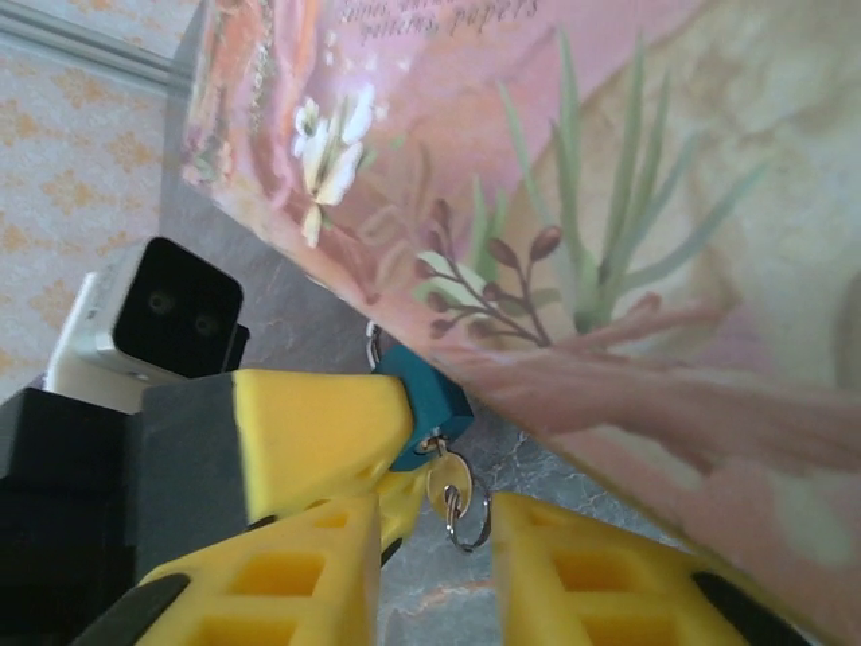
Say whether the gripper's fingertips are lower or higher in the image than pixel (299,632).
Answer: higher
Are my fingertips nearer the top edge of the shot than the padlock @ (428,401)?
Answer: no
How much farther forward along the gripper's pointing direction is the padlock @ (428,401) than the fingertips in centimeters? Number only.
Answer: 3.2
